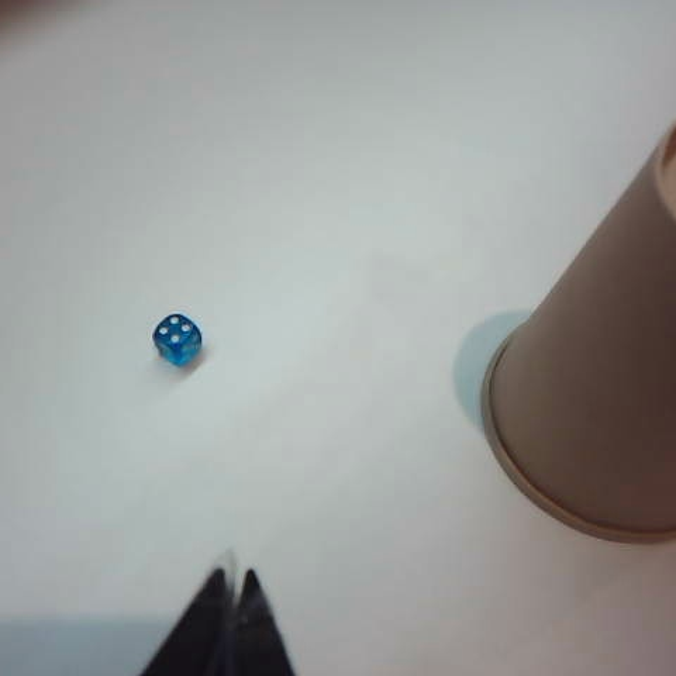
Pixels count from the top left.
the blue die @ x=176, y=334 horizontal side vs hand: left
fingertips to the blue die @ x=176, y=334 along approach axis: 11 centimetres
